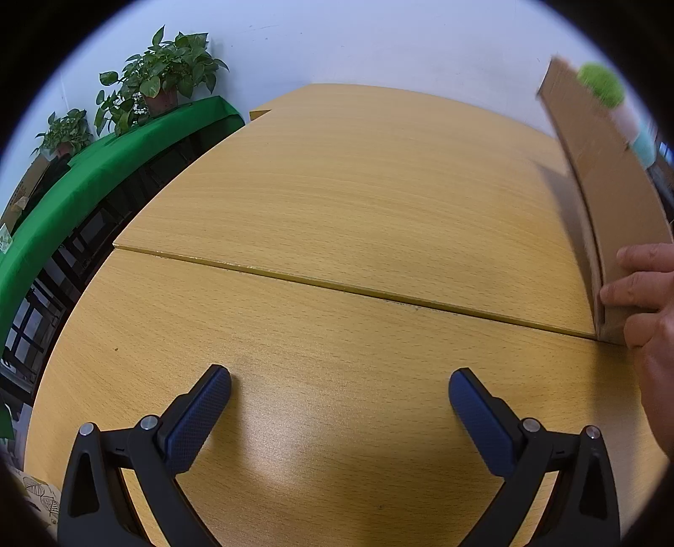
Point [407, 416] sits 110 mm from the camera.
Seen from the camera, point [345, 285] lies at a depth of 153 mm.
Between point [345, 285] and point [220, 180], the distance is 186 mm.
